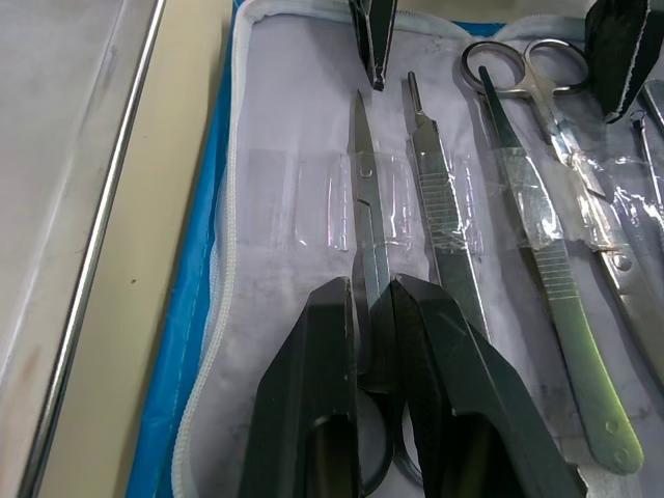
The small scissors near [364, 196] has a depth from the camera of twelve centimetres.
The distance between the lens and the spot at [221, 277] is ten centimetres.
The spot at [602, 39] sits fourteen centimetres from the camera.
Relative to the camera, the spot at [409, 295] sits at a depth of eight centimetres.
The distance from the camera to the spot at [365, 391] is nine centimetres.
